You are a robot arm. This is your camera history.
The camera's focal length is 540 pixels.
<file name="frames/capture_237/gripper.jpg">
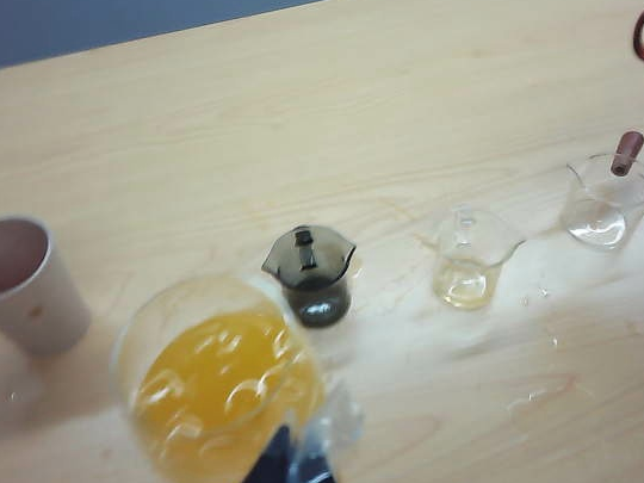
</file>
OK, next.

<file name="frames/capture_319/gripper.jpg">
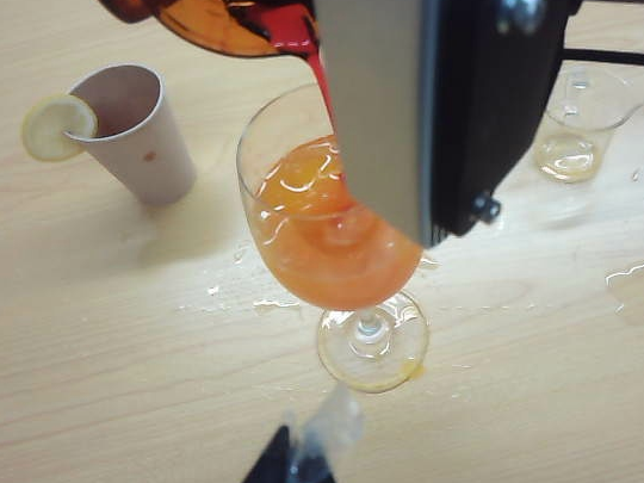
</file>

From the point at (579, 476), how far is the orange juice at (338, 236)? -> Around 8.7 inches
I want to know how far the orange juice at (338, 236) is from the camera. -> Around 7.9 inches
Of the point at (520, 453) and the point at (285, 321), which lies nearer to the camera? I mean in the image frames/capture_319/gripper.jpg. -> The point at (520, 453)
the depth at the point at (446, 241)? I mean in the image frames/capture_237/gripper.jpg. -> Around 18.3 inches
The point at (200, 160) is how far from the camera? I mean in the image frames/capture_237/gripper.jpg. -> Around 21.8 inches
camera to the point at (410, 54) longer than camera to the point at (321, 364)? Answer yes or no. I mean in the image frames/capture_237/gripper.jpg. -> Yes
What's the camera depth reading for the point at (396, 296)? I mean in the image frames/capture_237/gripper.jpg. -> Around 17.2 inches
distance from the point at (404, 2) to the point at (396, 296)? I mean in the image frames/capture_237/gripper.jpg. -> Around 18.0 inches
